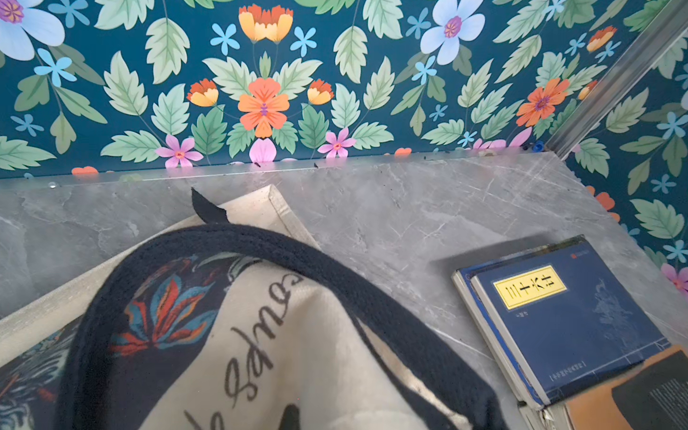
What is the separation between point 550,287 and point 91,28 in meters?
0.57

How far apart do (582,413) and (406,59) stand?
430 mm

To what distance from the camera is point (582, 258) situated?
42.9 centimetres

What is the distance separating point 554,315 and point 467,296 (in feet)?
0.30

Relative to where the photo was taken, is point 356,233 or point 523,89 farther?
point 523,89

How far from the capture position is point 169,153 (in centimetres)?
44.1

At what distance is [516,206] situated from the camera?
21.67 inches

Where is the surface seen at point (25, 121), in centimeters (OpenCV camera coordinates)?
(-38.6, -10.6, 35.0)

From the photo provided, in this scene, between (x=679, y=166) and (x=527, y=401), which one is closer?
(x=527, y=401)

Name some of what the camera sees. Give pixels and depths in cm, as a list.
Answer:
- yellow label [531,287]: 38.8 cm

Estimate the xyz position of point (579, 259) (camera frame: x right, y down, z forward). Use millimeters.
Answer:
(289, 54, 427)

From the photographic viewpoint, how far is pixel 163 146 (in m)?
0.43

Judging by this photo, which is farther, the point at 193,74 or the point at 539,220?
the point at 539,220

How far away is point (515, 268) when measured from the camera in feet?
1.31

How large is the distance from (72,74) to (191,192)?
175 mm

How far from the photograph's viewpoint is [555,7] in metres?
0.49

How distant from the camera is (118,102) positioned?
1.225 ft

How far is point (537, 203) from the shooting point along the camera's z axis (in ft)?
1.85
